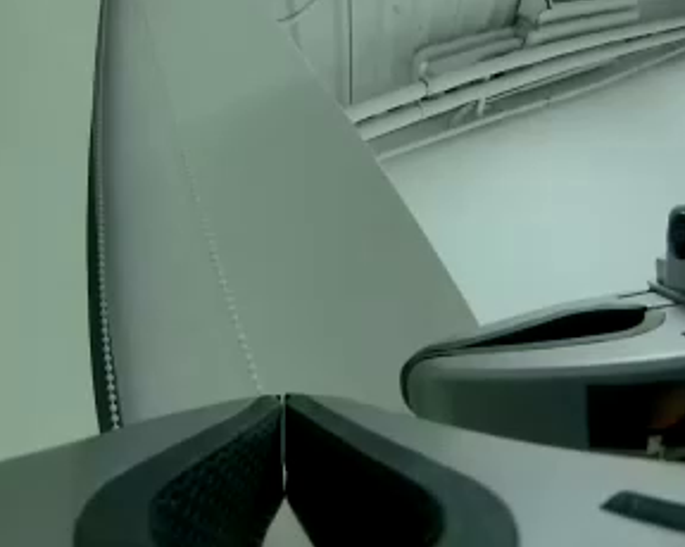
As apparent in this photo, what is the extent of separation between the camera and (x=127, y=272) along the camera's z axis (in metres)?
0.237

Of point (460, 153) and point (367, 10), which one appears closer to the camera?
point (367, 10)

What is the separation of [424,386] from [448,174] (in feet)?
7.456

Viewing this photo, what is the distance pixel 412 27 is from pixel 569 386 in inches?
87.71

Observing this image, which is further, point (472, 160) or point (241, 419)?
point (472, 160)

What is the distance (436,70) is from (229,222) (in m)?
2.074

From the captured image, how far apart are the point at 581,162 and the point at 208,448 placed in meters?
2.862

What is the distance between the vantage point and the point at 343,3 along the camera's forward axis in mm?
1478

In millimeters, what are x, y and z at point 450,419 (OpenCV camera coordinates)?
(38, 51, 122)

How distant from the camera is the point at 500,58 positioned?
1902 millimetres

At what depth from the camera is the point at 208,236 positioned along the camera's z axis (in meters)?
0.252

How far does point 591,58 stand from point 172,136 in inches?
121.99

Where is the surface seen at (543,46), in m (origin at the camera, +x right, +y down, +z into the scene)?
(1.373, -1.427, 1.967)

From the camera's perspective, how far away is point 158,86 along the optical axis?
1.029 ft

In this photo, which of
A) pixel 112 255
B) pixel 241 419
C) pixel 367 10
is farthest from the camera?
pixel 367 10

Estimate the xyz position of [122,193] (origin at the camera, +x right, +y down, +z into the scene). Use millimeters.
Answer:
(-185, -64, 263)

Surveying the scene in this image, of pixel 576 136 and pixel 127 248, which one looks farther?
pixel 576 136

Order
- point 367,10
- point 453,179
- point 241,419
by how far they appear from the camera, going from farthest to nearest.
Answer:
point 453,179 → point 367,10 → point 241,419

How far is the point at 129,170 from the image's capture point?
0.272 m

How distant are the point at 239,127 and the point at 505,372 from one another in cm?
28.3

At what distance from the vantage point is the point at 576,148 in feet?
7.502

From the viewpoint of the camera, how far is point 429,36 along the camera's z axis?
1.876 meters

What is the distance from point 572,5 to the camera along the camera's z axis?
70.77 inches
